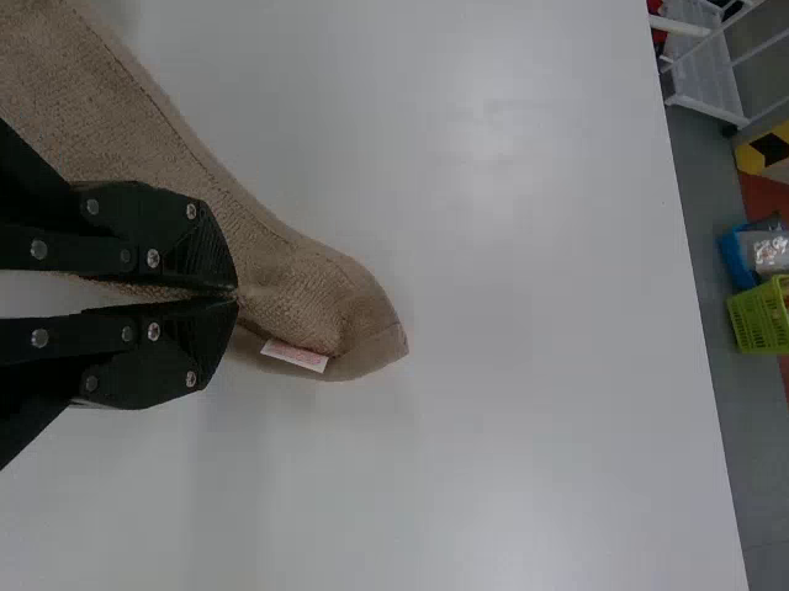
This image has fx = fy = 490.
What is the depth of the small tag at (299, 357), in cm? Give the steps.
True span: about 3.1 cm
Opposite edges: (262, 345), (326, 366)
Apparent span = sqrt((326 - 262)^2 + (366 - 345)^2) = 67 px
Depth = focal length * true span / apparent span = 490 * 3.1 / 67 = 22.7 cm
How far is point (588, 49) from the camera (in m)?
0.375
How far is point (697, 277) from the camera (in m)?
1.625
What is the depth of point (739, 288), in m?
1.687
